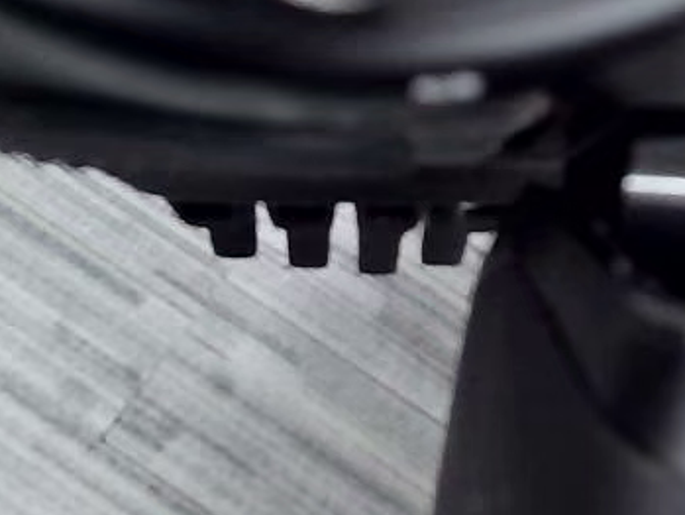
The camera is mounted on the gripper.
Query: I want to know how far pixel <417, 358> is from the camera. (in centimetres)
Result: 59.5
Query: the depth at pixel <85, 144> (centimetres)?
Result: 5.6
Query: Guess how far pixel <50, 386> is from the lens. (in centimetres)
Result: 52.6
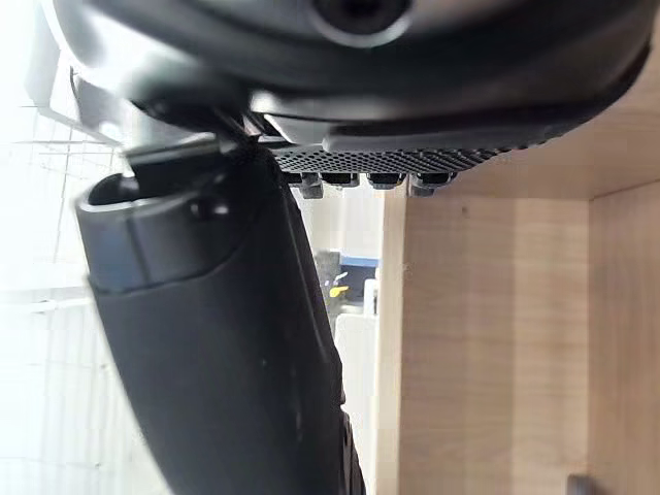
Query: I want to know how far pixel <132, 224> is from the camera. (in centimetres)
Result: 4.5
Query: the depth at pixel <320, 454> (centimetres)?
Result: 7.1
Query: Guess how far pixel <282, 366> is from the lens. (in centimetres)
Result: 5.9
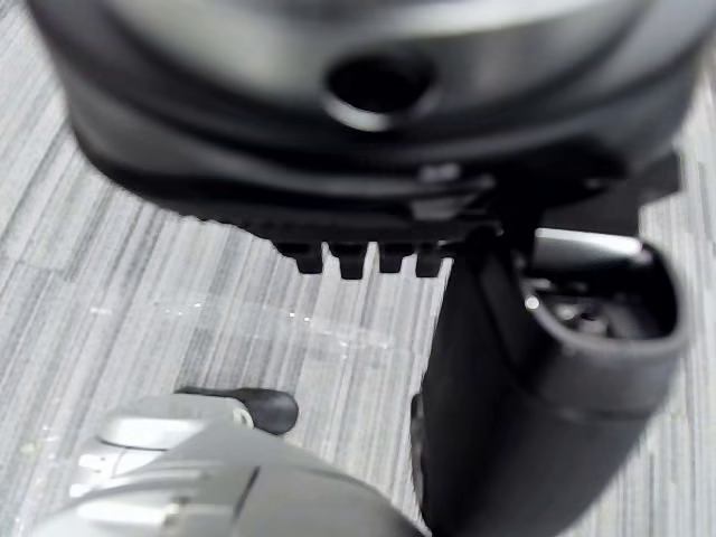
Query: I want to know how far pixel <695, 28> is from the camera. (in centimetres)
Result: 4.6
Query: the depth at pixel <642, 90> (centimetres)?
Result: 4.3
Query: Guess how far pixel <40, 201> is from the lens. (in centimetres)
Result: 52.7
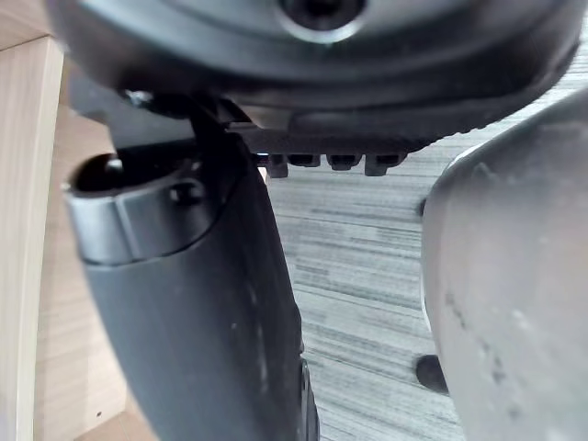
Query: I want to know how far pixel <193, 185> is from the camera. (in centimetres)
Result: 4.7
Query: the depth at pixel <463, 250> (centimetres)?
Result: 8.9
Query: Guess how far pixel <322, 197> is from the lens. (in centimetres)
Result: 66.5
